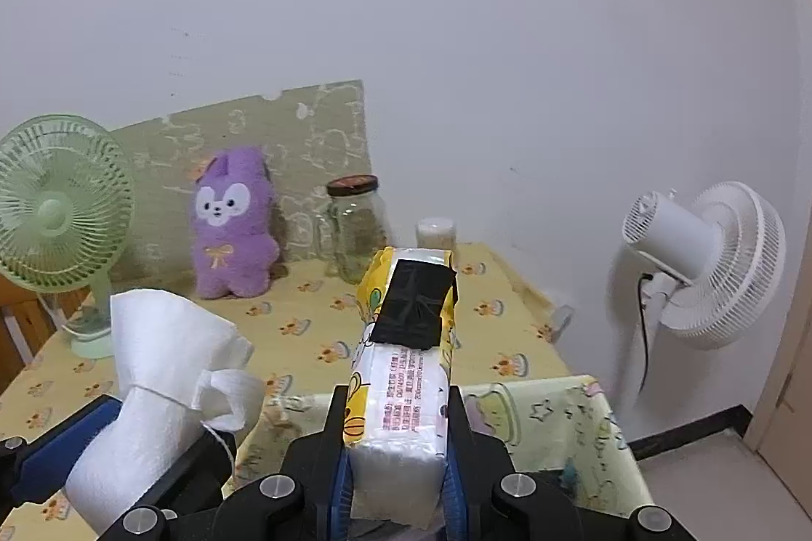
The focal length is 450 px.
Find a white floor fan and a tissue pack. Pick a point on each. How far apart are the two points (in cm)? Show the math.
White floor fan: at (718, 250), depth ≈ 57.0 cm
Tissue pack: at (399, 385), depth ≈ 10.2 cm
Gap across the image ≈ 51.6 cm
Depth gap = 57.0 − 10.2 = 46.8 cm
Distance = √(gap across the image² + depth gap²) = √(51.6² + 46.8²) = 69.7 cm
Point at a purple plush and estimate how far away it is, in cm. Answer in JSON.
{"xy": [234, 250], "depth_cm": 61.2}
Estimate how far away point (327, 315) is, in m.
0.563
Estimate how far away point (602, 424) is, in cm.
21.5
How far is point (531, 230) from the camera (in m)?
0.756
